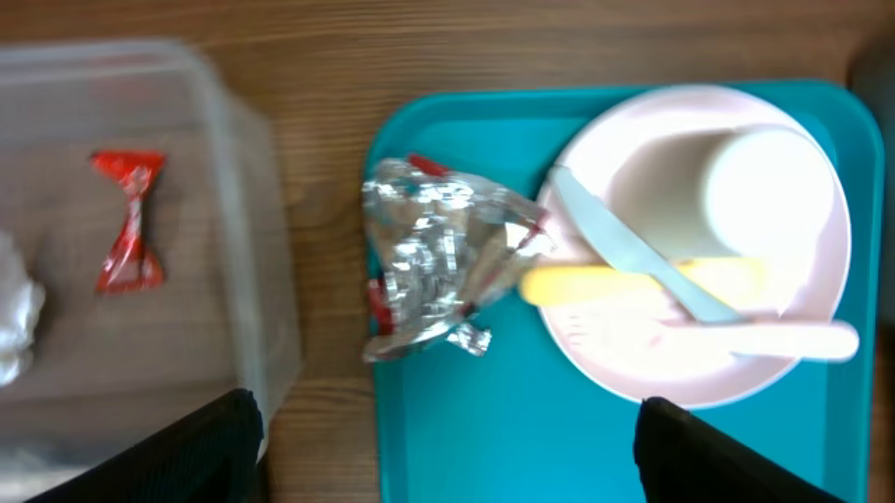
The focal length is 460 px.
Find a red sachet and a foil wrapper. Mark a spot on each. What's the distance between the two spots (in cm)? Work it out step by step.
Red sachet: at (132, 267), depth ~ 27.9 cm
Foil wrapper: at (457, 238), depth ~ 24.6 cm
Difference across the image ~ 20.1 cm
Depth difference = 27.9 - 24.6 = 3.3 cm
Total distance = sqrt(difference across the image**2 + depth difference**2) = sqrt(20.1**2 + 3.3**2) = 20.4 cm
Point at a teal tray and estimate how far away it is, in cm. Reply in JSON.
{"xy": [505, 431], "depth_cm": 29.1}
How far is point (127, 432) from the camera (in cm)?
29.1
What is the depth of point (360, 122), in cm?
27.4
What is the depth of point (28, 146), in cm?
27.1
